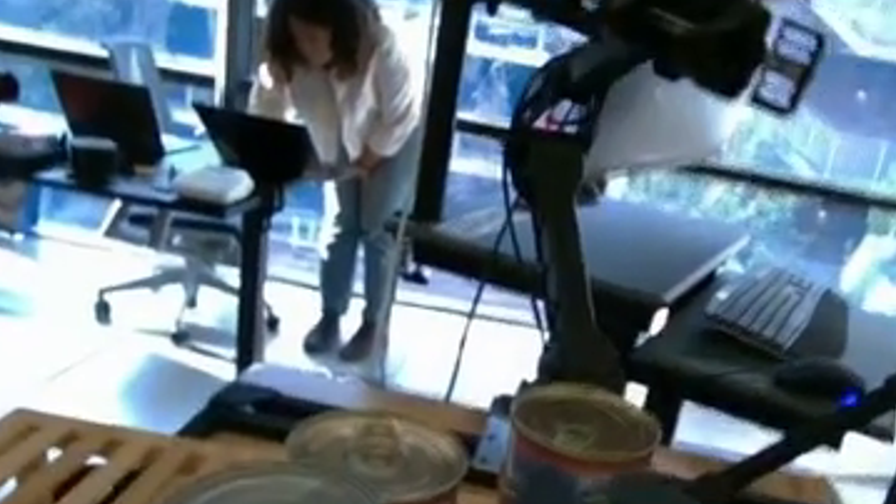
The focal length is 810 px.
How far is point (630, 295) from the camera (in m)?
1.101
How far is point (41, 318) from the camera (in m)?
2.520
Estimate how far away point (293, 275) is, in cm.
299.6
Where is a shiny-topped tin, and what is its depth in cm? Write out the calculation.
Location: (403, 457)
Opposite edges: (297, 425), (459, 484)
Span in pixels = sqrt((459 - 297)**2 + (484 - 425)**2) = 172 px
True span ~ 8.5 cm
Depth = focal length * true span / span in pixels = 810 * 8.5 / 172 = 40.0 cm
